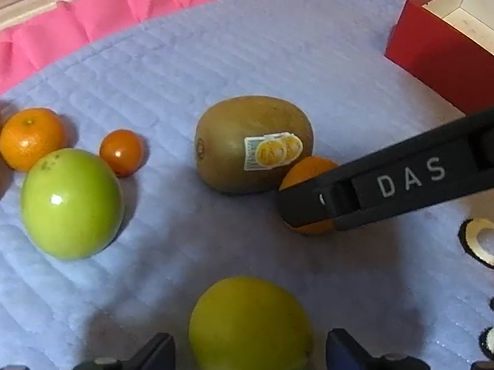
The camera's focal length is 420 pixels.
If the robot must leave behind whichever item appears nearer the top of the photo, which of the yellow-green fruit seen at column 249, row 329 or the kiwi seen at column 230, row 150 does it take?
The yellow-green fruit.

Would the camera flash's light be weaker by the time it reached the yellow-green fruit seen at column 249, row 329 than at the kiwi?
No.

